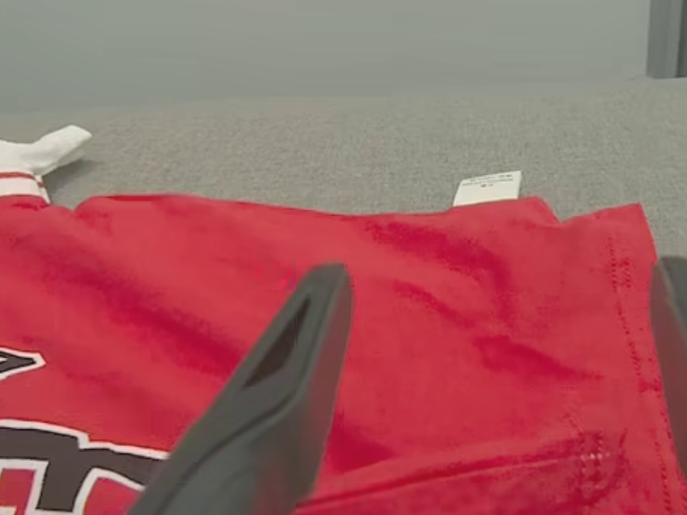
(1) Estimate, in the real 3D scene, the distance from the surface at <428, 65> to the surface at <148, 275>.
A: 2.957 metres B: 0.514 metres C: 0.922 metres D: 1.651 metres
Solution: B
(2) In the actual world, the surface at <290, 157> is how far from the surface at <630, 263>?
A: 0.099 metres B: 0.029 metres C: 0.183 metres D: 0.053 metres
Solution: C
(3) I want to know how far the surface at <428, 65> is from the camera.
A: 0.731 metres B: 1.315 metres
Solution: A
